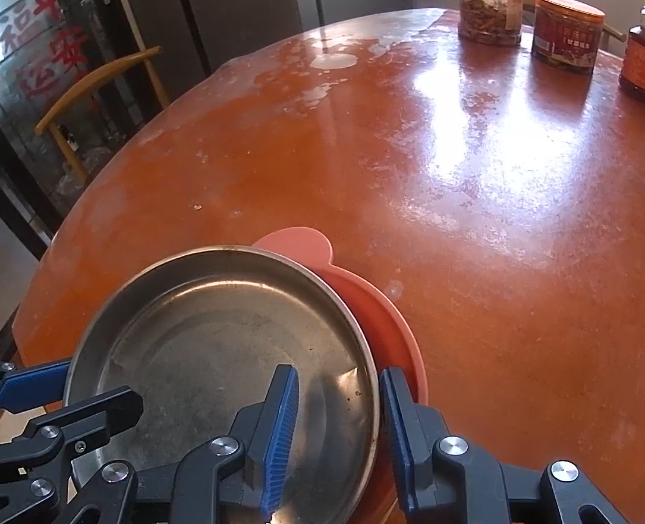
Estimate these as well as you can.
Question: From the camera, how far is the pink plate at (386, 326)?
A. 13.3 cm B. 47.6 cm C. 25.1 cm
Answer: A.

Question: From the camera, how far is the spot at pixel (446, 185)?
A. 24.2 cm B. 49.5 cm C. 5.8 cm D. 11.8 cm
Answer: A.

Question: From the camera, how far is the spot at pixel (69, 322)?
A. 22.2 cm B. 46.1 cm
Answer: A.

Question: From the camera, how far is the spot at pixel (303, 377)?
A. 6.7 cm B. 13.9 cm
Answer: B.

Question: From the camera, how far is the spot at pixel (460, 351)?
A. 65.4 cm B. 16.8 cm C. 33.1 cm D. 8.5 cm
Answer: B.

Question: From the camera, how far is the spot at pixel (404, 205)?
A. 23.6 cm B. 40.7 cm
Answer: A.

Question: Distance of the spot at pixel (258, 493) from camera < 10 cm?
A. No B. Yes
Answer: B.

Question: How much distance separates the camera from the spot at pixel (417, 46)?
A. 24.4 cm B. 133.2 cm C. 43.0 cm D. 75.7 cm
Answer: C.

